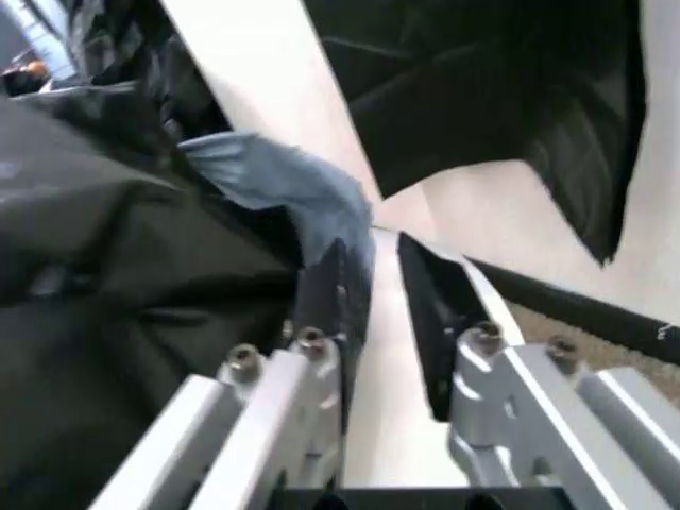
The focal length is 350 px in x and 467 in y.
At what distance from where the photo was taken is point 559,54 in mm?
246

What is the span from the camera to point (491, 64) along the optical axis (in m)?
0.32

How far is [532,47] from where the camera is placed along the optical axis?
272 mm

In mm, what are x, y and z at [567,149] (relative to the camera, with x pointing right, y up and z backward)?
(187, 66, -275)

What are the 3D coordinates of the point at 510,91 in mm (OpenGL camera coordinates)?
(164, 118, -323)

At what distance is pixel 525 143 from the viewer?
34.6 centimetres

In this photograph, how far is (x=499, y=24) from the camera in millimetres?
289

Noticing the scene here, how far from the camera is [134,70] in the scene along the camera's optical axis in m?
0.72

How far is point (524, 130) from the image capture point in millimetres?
335

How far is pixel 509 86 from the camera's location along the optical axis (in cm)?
31.9

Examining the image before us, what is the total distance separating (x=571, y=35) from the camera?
8.99 inches

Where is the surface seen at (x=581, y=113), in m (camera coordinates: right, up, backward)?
(0.178, 0.079, -0.247)
